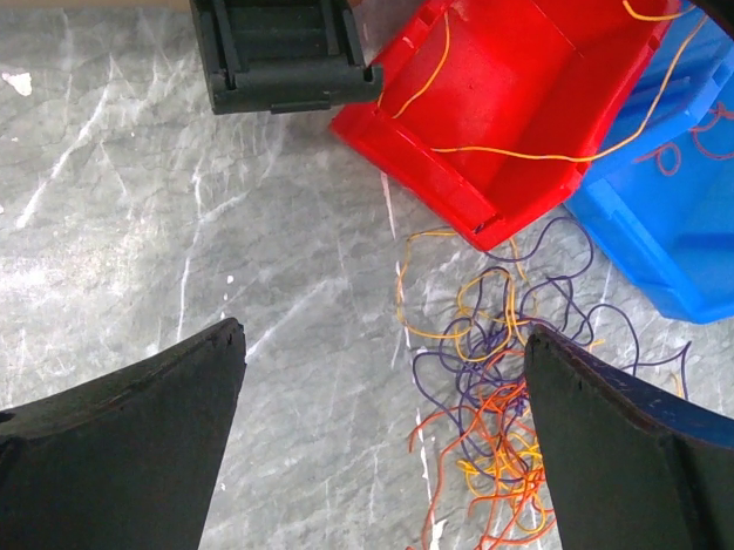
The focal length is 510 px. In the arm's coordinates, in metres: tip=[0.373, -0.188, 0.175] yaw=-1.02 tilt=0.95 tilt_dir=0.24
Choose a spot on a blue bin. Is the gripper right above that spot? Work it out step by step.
Blue bin: at (722, 236)
Where the gripper would land: (288, 299)
Offset right in the picture ~ 0.309 m
Offset up in the picture ~ 0.046 m
Picture right, in the arm's axes = (cos(yaw), sin(yaw)) = (cos(-1.02), sin(-1.02)) = (0.523, -0.852)
Picture up, in the arm's axes = (-sin(yaw), cos(yaw)) = (0.852, 0.523)
Move = offset right * picture right + offset up * picture up = 0.309 * (0.523, -0.852) + 0.046 * (0.852, 0.523) = (0.201, -0.239) m
Target = tip + move = (0.373, -0.188) + (0.201, -0.239) = (0.574, -0.427) m
Distance to move = sqrt(0.201**2 + (-0.239)**2) = 0.312 m
Lined up (within 0.02 m)? 0.312 >= 0.02, so no
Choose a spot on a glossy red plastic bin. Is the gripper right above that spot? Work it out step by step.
Glossy red plastic bin: at (550, 46)
Where the gripper would land: (288, 299)
Offset right in the picture ~ 0.175 m
Offset up in the picture ~ 0.176 m
Picture right, in the arm's axes = (cos(yaw), sin(yaw)) = (cos(-1.02), sin(-1.02)) = (0.523, -0.852)
Picture up, in the arm's axes = (-sin(yaw), cos(yaw)) = (0.852, 0.523)
Move = offset right * picture right + offset up * picture up = 0.175 * (0.523, -0.852) + 0.176 * (0.852, 0.523) = (0.241, -0.057) m
Target = tip + move = (0.373, -0.188) + (0.241, -0.057) = (0.614, -0.245) m
Distance to move = sqrt(0.241**2 + (-0.057)**2) = 0.248 m
Lined up (within 0.02 m)? 0.248 >= 0.02, so no
